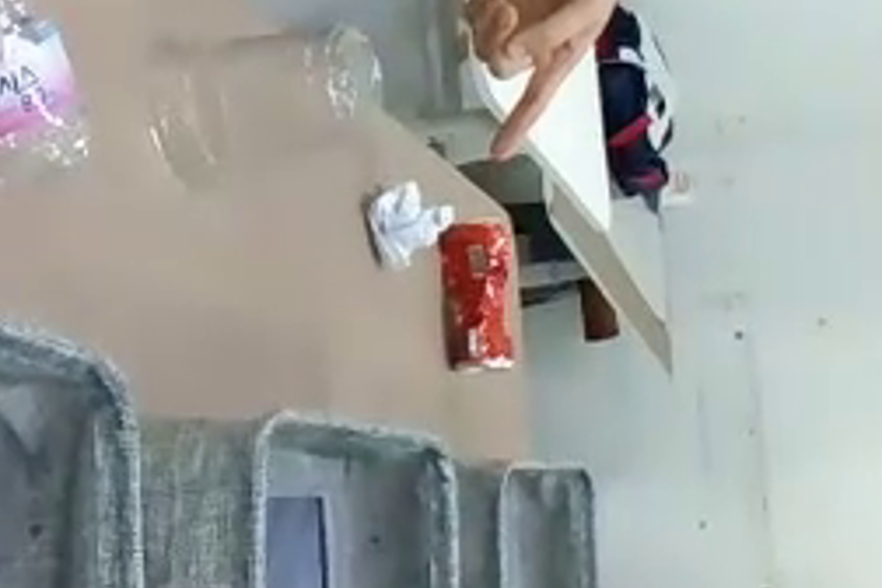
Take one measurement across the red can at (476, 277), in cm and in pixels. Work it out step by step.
Real size ≈ 12.4 cm
Endpoints: (475, 221), (479, 368)
Apparent size = sqrt((479 - 475)^2 + (368 - 221)^2) = 147 px
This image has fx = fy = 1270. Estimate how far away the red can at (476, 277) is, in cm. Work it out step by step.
Distance from the camera = focal length * real size / apparent size = 1270 * 12.4 / 147 = 107.1 cm
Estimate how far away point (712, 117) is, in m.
3.559
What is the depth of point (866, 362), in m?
3.421
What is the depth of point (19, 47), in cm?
48.5
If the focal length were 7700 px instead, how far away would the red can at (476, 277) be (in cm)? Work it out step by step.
Distance from the camera = focal length * real size / apparent size = 7700 * 12.4 / 147 = 649.5 cm
